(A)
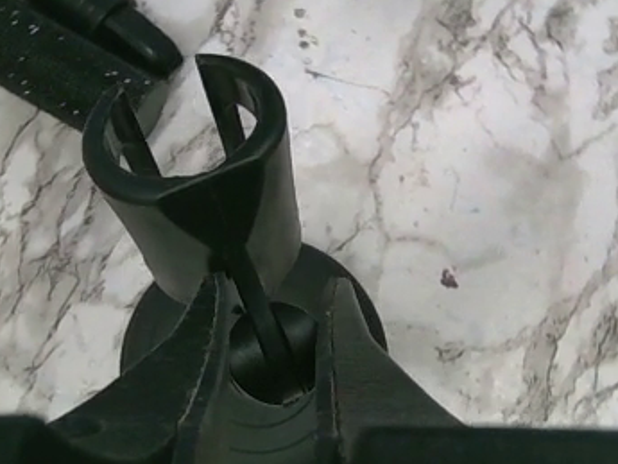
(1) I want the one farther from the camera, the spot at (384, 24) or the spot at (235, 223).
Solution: the spot at (384, 24)
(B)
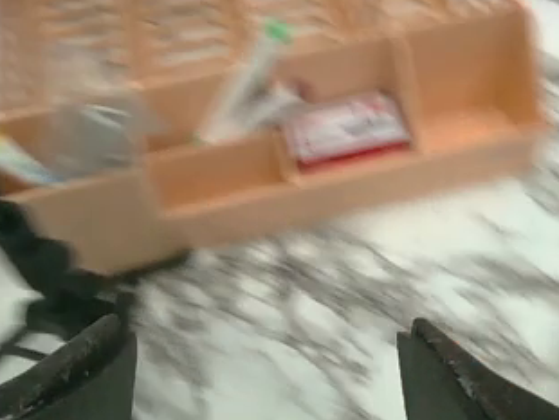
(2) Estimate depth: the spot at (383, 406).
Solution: ~37.8 centimeters
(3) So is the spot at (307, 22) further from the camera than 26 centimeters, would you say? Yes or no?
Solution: yes
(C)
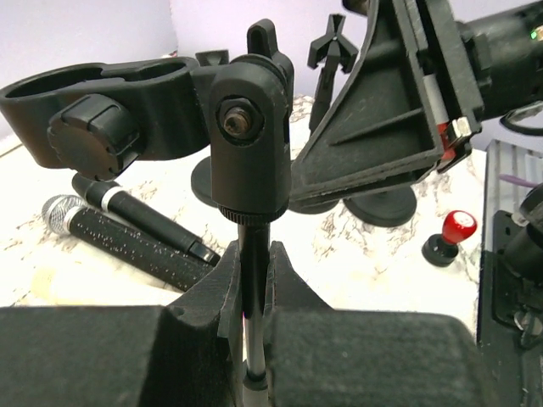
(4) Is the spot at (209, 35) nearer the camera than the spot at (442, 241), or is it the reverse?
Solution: the spot at (442, 241)
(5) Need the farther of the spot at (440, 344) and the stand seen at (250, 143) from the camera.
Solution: the stand seen at (250, 143)
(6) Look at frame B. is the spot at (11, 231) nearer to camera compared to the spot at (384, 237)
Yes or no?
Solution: yes
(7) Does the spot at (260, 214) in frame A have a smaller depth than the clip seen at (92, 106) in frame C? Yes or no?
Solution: no
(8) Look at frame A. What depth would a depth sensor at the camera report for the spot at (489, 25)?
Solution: ~36.9 centimeters
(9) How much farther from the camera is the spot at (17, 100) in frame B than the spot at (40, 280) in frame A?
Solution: 15.4 centimeters
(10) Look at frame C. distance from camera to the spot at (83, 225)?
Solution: ~39.1 centimeters
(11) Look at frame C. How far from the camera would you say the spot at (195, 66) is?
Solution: ~7.7 centimeters
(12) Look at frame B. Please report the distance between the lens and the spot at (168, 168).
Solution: ~41.6 centimeters
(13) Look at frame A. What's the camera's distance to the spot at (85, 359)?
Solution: ~30.2 centimeters
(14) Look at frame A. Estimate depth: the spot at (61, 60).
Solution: ~30.2 centimeters
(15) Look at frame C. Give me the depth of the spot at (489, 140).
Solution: ~64.2 centimeters
